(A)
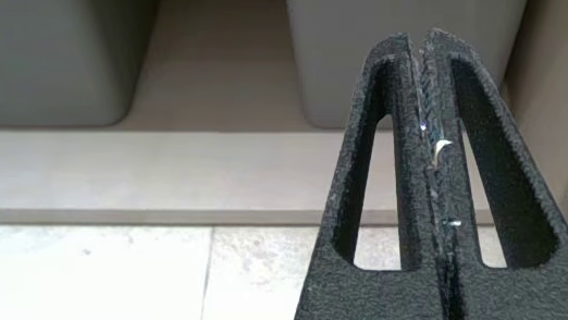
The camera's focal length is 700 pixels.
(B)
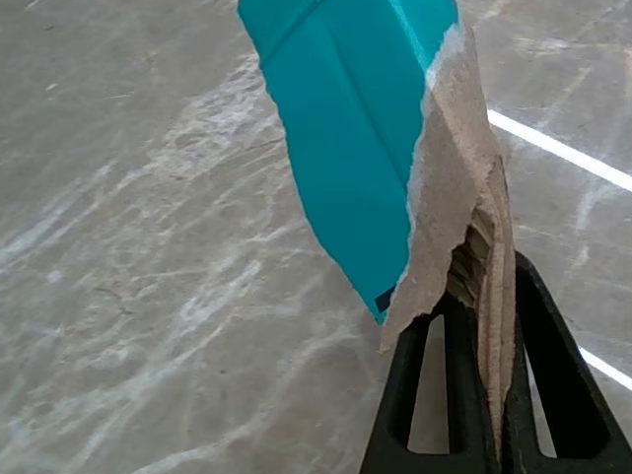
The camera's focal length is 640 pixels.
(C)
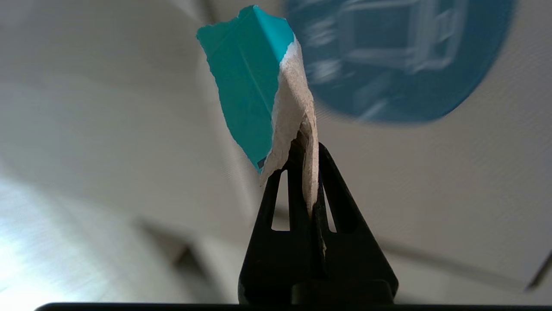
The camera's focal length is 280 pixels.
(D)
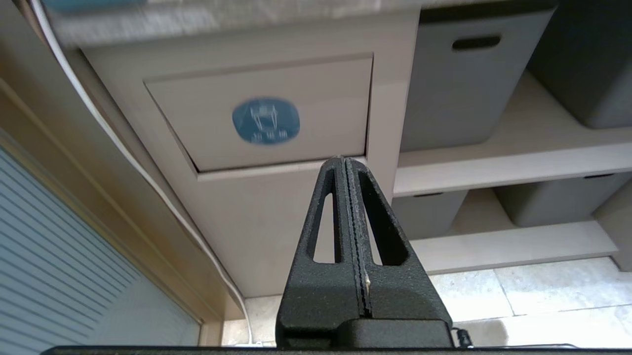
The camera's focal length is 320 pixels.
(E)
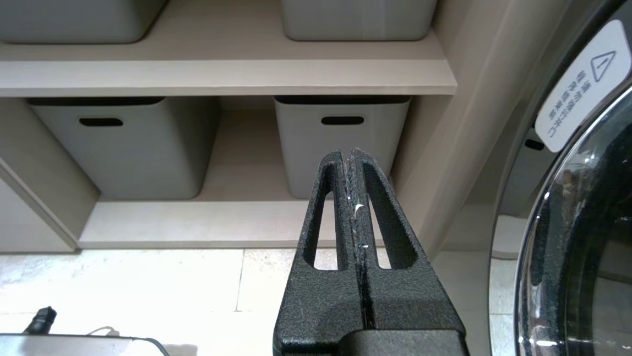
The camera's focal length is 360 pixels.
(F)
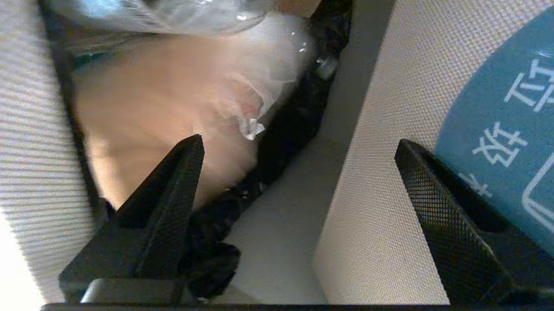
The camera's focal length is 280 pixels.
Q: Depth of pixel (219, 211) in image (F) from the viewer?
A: Around 263 millimeters.
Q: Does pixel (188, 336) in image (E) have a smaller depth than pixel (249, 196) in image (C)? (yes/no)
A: No.
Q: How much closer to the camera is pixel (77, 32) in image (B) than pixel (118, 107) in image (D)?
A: 180 millimeters.
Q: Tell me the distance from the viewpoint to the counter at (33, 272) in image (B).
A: Around 179 millimeters.
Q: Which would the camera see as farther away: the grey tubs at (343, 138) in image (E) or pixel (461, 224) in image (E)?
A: The grey tubs at (343, 138) in image (E).
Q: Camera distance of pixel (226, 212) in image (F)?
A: Around 269 millimeters.
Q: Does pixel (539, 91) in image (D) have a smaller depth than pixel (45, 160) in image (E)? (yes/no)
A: No.
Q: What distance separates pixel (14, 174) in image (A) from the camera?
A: Around 846 millimeters.
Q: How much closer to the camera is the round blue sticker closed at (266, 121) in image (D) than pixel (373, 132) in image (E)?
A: 205 millimeters.
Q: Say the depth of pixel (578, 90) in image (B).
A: Around 163 millimeters.
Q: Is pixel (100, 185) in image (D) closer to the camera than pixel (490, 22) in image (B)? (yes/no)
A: No.
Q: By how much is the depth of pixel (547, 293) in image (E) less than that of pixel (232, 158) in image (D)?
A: 207 millimeters.
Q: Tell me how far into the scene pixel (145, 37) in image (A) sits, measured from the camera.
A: Around 923 millimeters.
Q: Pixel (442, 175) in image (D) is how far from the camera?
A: Around 670 millimeters.
